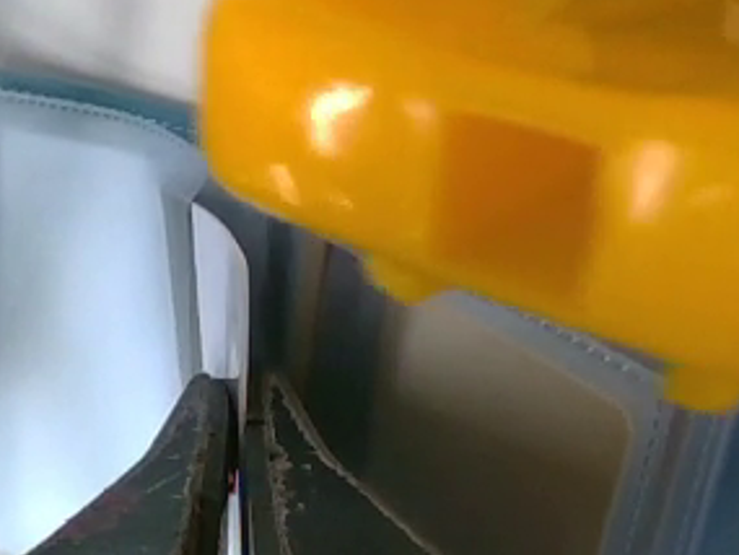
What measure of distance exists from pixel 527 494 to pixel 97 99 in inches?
3.62

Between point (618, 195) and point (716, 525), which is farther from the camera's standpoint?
point (716, 525)

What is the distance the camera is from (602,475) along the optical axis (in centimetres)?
13.2

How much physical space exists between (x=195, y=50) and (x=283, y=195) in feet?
0.362

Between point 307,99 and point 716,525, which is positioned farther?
point 716,525

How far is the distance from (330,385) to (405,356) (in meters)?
0.015

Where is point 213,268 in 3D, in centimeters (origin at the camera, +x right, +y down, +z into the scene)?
(-2.4, -0.1, 15.4)

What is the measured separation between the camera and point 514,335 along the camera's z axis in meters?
0.135

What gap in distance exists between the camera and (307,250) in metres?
0.150

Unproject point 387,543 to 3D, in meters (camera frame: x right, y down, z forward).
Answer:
(0.001, 0.022, 0.086)

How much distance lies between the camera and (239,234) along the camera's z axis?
0.506 ft

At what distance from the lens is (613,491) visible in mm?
132

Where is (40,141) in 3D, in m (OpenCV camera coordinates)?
(-0.056, -0.023, 0.169)

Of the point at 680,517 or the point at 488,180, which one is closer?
the point at 488,180

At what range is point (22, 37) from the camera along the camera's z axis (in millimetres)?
179

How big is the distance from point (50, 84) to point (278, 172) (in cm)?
13.4

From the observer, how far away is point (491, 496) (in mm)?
143

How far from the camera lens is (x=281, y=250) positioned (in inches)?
6.01

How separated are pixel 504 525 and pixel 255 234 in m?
0.055

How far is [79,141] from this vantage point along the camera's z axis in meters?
0.165

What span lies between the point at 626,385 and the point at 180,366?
74 mm
